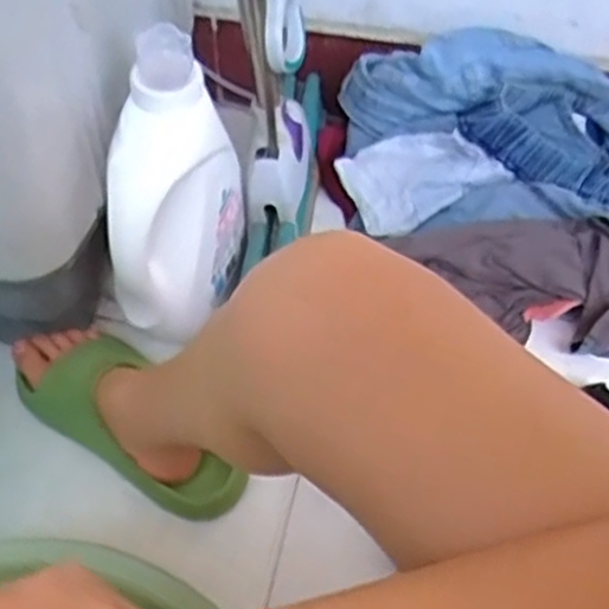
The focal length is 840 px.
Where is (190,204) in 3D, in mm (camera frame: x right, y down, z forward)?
(-104, -91, 763)

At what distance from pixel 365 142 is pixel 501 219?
0.21 meters

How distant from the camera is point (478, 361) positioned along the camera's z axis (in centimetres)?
42.5

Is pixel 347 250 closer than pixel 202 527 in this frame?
Yes

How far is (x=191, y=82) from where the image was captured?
2.348 ft

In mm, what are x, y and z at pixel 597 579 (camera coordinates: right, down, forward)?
(114, 107, 330)

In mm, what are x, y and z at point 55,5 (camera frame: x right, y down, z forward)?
(-190, -228, 635)

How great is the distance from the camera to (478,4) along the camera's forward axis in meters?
1.00

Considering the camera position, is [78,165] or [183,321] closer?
[78,165]

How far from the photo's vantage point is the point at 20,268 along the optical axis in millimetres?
750

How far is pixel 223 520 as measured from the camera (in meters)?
0.75

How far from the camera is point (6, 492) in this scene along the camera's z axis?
0.80 meters

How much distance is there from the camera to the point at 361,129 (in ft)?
3.29

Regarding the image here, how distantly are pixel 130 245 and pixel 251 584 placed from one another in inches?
12.37

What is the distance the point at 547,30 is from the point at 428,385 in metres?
0.74

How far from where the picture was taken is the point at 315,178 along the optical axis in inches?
40.04

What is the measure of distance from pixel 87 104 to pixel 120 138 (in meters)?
0.04

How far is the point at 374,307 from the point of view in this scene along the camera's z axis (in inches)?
16.45

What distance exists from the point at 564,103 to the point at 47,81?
58.3cm

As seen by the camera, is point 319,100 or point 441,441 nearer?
point 441,441

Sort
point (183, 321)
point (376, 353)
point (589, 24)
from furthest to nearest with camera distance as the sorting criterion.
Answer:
point (589, 24) > point (183, 321) > point (376, 353)

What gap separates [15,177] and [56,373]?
199 millimetres

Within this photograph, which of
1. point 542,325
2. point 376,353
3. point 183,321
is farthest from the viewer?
point 542,325
